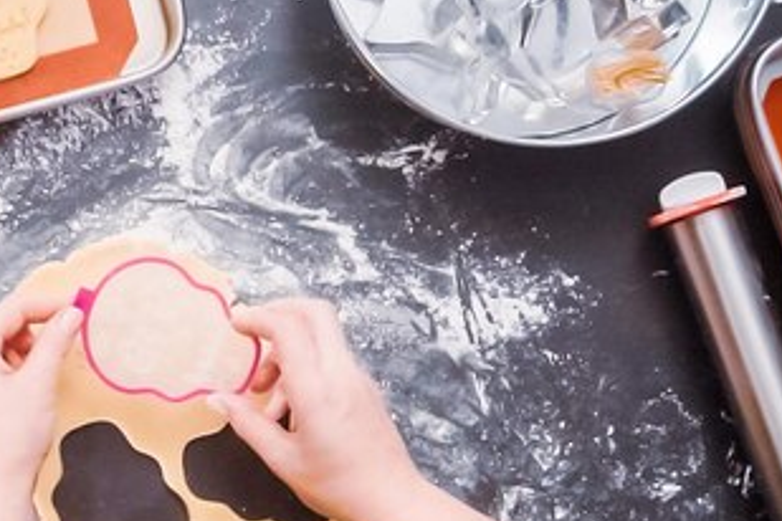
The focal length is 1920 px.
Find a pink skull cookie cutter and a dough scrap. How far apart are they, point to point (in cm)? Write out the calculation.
Pink skull cookie cutter: pixel (163, 332), depth ≈ 107.4 cm
Dough scrap: pixel (203, 517), depth ≈ 108.1 cm
Gap in the image plane ≈ 10.6 cm
Depth gap = 108.1 - 107.4 = 0.7 cm
Distance = √(gap in the image plane² + depth gap²) = √(10.6² + 0.7²) = 10.6 cm
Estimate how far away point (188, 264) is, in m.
1.078
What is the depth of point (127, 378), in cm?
107.5
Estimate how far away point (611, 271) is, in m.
1.083
